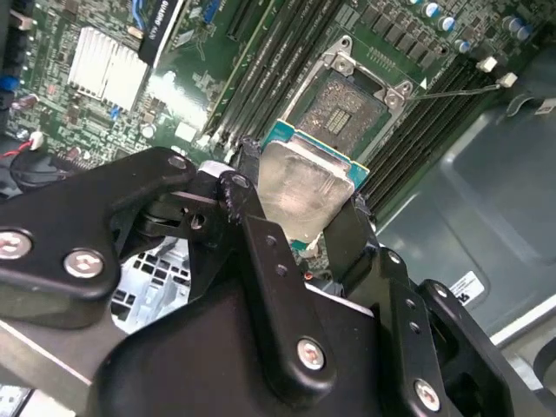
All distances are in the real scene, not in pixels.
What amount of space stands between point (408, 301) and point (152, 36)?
16.4 cm

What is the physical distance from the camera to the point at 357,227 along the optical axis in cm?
13.5

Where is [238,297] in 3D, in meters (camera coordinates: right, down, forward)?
(-0.008, 0.020, 0.075)

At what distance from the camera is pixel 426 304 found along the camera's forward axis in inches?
4.19

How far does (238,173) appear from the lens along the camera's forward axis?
118 millimetres

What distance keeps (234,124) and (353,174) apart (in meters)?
0.14

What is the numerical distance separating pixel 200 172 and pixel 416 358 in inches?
3.32

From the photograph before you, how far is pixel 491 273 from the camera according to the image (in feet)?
0.65

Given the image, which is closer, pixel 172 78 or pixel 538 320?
pixel 538 320

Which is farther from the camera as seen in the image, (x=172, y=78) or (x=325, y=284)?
(x=325, y=284)

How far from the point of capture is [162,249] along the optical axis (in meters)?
0.33

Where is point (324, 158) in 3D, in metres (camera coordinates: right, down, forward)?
(0.019, -0.020, 0.140)

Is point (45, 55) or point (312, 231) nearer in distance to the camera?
point (312, 231)

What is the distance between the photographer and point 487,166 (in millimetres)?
238

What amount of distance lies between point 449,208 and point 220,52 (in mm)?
197

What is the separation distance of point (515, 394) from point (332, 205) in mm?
87

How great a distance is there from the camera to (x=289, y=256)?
0.09 metres

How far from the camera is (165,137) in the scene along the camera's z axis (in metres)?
0.27

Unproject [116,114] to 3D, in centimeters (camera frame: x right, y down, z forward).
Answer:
(-12.0, -7.0, 25.7)

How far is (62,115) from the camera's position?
257mm

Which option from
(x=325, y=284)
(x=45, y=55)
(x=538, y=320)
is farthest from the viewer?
(x=325, y=284)

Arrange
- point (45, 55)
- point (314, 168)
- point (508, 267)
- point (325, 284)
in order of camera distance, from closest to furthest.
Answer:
1. point (314, 168)
2. point (508, 267)
3. point (45, 55)
4. point (325, 284)

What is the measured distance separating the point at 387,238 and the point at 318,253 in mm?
67
